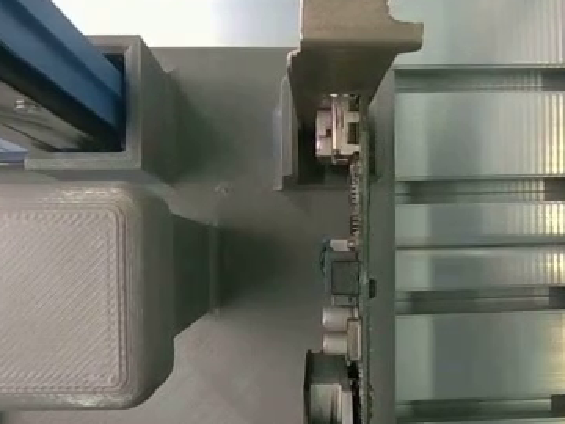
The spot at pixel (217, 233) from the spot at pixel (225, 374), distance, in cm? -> 5.0
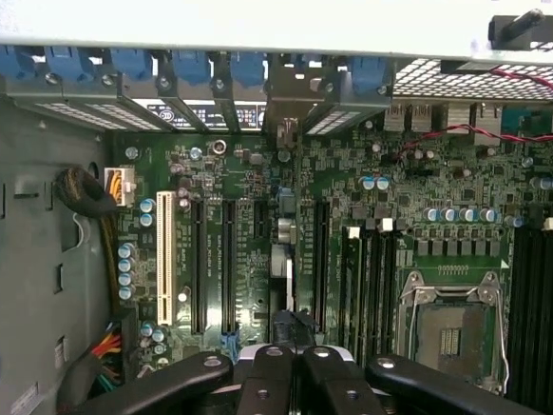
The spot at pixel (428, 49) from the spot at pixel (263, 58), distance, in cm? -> 5.4
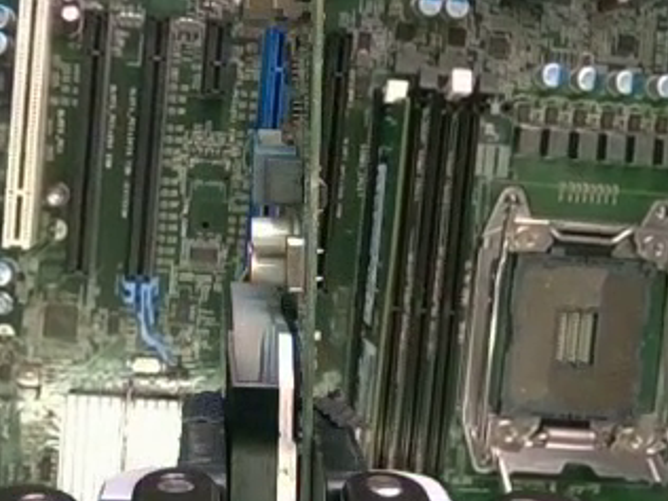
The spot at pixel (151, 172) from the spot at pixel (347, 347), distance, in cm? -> 9.2
